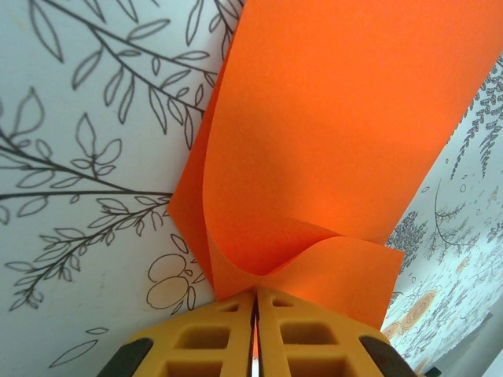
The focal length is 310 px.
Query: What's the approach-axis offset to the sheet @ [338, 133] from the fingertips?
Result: 0.9cm
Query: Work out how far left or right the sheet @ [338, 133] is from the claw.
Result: right by 2.1cm
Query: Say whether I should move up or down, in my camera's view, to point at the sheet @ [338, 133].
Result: up
